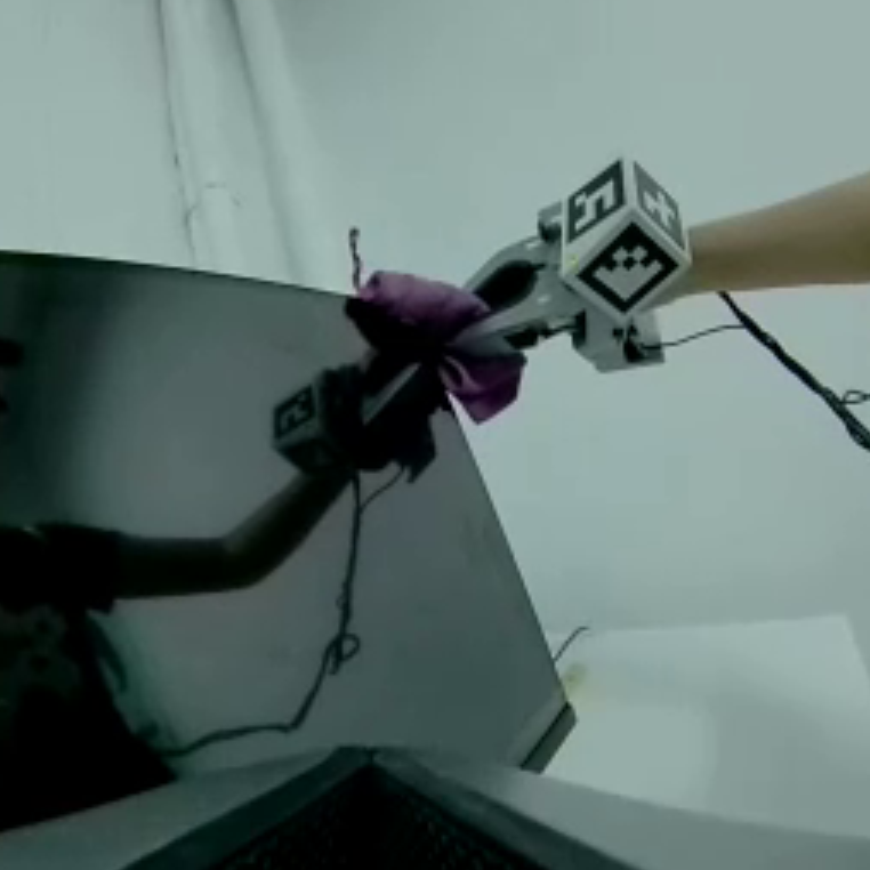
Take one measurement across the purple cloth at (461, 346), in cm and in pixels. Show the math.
True size ≈ 15.3 cm
Endpoints: (389, 272), (513, 400)
Size in the image = sqrt((513 - 389)^2 + (400 - 272)^2) = 178 px
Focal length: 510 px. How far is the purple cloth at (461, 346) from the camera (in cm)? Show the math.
Depth = focal length * true size / size in the image = 510 * 15.3 / 178 = 43.8 cm
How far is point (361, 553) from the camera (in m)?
0.291
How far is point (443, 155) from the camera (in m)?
0.808
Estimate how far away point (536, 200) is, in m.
0.750
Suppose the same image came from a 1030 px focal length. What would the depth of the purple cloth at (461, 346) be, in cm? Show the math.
Depth = focal length * true size / size in the image = 1030 * 15.3 / 178 = 88.5 cm
